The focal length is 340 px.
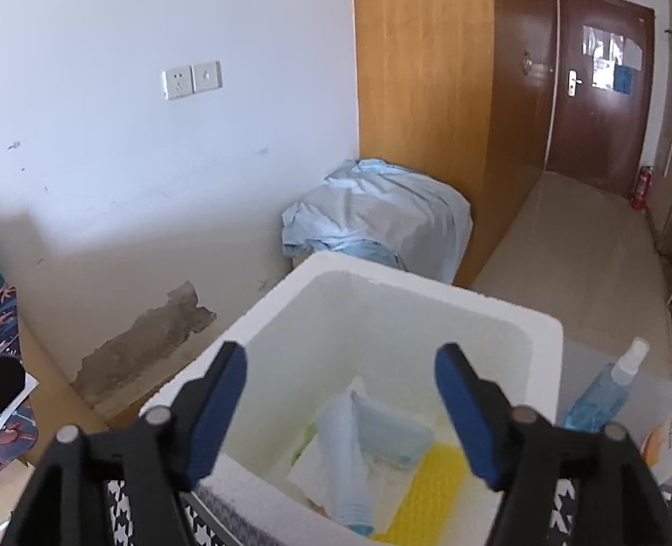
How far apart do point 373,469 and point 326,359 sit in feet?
0.314

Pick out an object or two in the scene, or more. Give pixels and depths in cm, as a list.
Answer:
- yellow bumpy sponge (428,497): 20.3 cm
- blue spray bottle (602,395): 21.4 cm
- white foam box (450,321): 20.4 cm
- pale blue folded cloth (389,428): 22.2 cm

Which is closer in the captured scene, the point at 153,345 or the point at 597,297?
the point at 153,345

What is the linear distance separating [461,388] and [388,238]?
0.960 m

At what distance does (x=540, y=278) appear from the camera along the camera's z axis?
1.629 m

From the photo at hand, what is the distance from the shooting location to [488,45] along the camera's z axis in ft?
2.891

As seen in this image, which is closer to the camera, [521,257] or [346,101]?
[346,101]

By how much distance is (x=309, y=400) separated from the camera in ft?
0.819

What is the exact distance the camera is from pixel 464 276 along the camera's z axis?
145.4 cm

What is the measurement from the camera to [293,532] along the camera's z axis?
9.8 cm

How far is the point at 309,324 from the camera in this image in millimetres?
227

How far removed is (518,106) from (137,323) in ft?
6.085

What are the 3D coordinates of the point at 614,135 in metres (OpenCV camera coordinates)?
(2.736, -1.314, 2.286)

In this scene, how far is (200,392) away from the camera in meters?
0.082

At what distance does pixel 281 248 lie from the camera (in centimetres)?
134.6

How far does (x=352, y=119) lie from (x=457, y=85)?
19.34 inches

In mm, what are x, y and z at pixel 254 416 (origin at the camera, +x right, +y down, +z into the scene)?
(-52, 92, 198)
